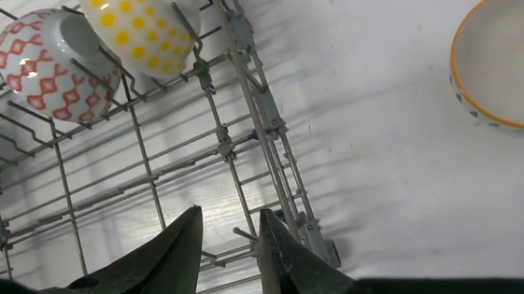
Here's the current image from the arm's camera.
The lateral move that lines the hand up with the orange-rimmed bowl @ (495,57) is 22 centimeters to the right.
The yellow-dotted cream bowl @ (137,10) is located 21 centimeters from the end effector's fingertips.
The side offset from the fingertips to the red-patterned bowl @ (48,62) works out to 17 centimeters to the left.
